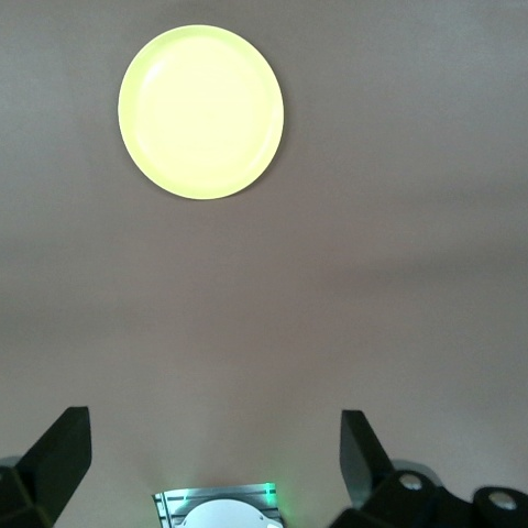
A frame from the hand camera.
Should you shift left or right to be lined up with the yellow plate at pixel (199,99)? Tell me briefly.
Looks like left.
Going 200 millimeters along the direction the fingers point: short of the yellow plate still? Reply YES or NO.
YES
